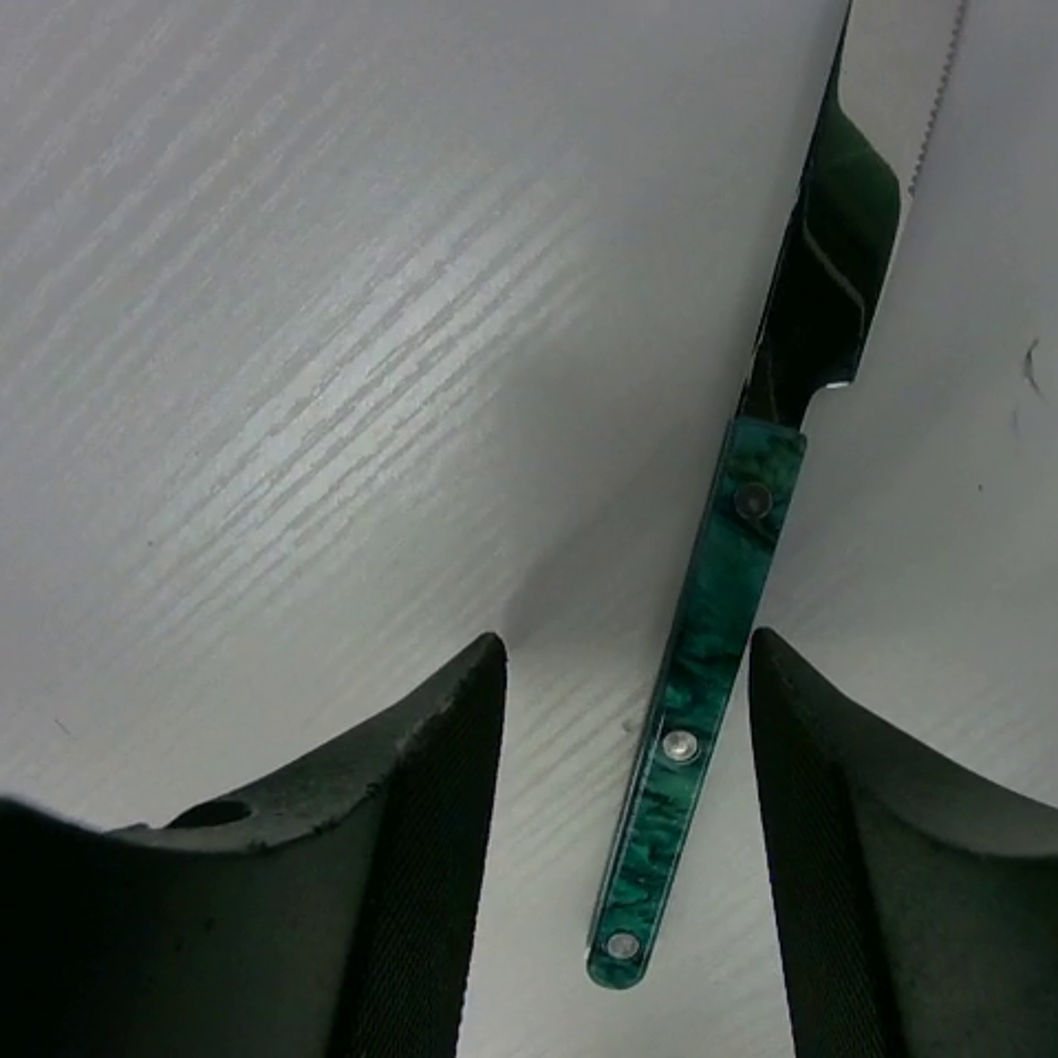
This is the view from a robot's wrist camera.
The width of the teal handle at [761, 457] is 0.013 m.
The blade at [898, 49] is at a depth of 0.122 m.
